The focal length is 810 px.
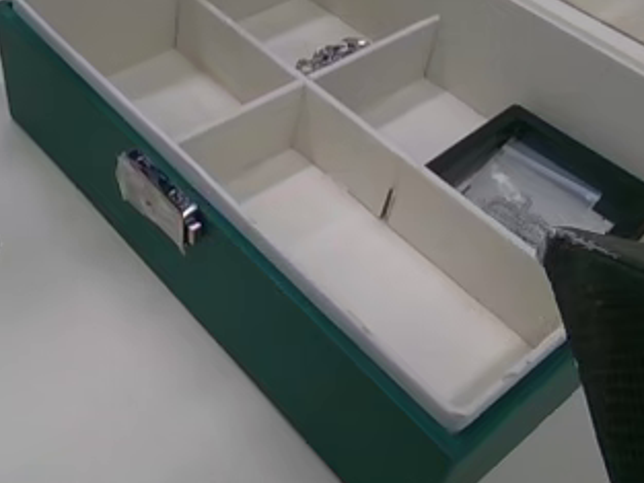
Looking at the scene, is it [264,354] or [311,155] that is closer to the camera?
[264,354]

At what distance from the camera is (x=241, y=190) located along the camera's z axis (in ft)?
1.036

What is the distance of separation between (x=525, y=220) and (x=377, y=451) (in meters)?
0.128

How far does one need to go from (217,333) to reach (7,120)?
0.450ft

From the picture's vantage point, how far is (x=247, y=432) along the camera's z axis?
0.831 ft

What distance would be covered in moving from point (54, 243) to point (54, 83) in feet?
0.192

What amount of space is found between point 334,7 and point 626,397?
1.079ft

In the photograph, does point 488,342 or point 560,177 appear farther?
point 560,177

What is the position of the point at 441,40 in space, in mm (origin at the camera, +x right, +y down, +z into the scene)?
(52, -89, 360)

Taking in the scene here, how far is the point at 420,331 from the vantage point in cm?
28.8

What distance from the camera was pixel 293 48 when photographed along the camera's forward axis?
37.6 centimetres

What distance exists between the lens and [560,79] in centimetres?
32.9

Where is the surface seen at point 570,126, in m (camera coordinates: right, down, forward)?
(0.099, -0.047, 0.337)

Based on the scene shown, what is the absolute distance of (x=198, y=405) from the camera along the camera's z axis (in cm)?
25.5

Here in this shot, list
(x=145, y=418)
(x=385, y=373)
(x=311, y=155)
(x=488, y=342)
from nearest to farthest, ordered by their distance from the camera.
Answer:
(x=385, y=373) → (x=145, y=418) → (x=488, y=342) → (x=311, y=155)

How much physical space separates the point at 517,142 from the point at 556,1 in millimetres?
60

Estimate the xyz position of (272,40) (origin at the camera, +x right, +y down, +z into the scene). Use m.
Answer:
(-0.024, -0.095, 0.375)

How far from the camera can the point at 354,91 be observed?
0.342 m

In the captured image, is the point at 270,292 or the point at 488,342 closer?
the point at 270,292

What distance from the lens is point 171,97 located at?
1.125ft

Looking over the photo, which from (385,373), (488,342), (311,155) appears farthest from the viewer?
(311,155)

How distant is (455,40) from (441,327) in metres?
0.135

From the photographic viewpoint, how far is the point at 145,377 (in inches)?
10.16
